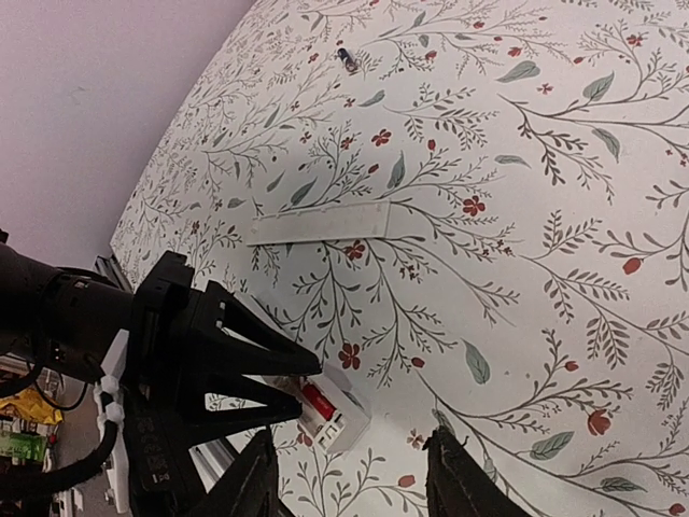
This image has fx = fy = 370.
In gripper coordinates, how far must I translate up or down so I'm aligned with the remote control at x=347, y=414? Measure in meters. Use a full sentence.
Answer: The TCP, moving up or down in the gripper frame to center on the remote control at x=347, y=414, needs to go 0.09 meters down.
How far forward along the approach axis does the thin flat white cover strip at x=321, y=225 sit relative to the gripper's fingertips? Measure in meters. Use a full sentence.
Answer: In the pointing direction, the distance still to close between the jaws and the thin flat white cover strip at x=321, y=225 is 0.21 meters.
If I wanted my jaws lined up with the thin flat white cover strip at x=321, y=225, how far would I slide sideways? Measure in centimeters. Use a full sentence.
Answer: The horizontal offset in the image from the tool tip to the thin flat white cover strip at x=321, y=225 is 2 centimeters left.
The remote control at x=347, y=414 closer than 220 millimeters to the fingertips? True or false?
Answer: true
